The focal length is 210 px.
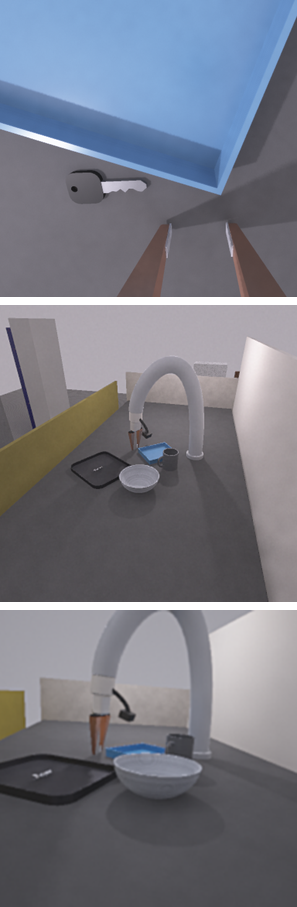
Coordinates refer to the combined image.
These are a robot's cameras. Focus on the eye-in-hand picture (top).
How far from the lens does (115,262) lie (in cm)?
15.7

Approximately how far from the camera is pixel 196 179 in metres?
0.10

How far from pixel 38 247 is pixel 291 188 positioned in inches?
6.73

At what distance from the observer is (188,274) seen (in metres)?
0.15

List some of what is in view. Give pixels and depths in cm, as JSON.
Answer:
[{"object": "key", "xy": [97, 186], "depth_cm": 13.5}]

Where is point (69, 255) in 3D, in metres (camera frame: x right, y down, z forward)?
(-0.052, 0.074, 0.162)

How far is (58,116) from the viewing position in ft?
0.41

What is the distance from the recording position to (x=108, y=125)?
12.1 cm

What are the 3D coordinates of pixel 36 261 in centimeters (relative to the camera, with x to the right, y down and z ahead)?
(-7.6, 8.0, 17.0)

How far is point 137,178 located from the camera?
13.1 centimetres

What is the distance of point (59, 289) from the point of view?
0.18 meters

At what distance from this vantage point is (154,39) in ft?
0.33

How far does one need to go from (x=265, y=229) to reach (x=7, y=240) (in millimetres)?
172
